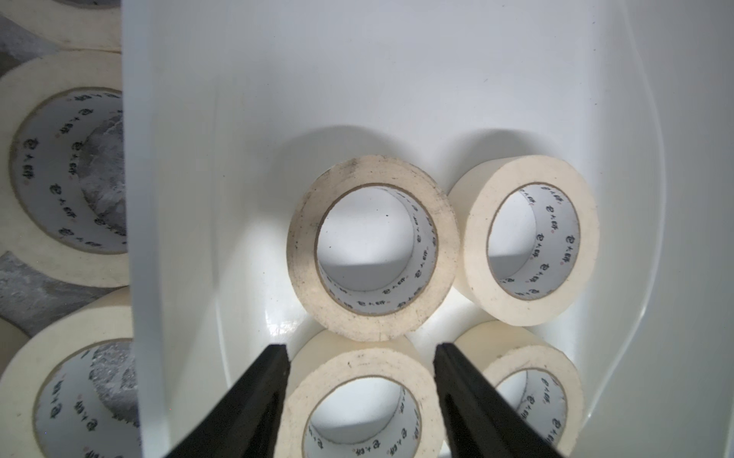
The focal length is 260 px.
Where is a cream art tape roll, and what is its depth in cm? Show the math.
Location: (526, 298)
Edges: (520, 157), (531, 325)
Size in the image = √((531 − 520)² + (325 − 157)²) = 168 px
Real size ≈ 11.5 cm
Distance = focal length × real size ÷ size in the image = 260 × 11.5 ÷ 168 = 17.8 cm
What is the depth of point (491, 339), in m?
0.199
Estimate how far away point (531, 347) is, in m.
0.189
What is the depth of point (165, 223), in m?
0.094
